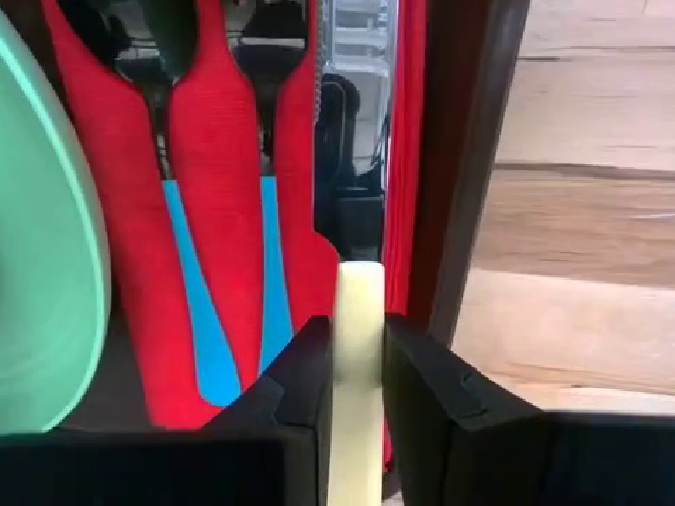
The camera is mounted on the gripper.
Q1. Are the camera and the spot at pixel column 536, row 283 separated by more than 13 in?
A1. no

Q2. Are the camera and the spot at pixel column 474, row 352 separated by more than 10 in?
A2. no

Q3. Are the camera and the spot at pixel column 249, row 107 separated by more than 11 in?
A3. no

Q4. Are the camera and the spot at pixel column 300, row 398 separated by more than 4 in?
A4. no

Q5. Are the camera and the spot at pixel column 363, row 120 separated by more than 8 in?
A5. no

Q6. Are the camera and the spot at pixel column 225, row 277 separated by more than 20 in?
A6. no

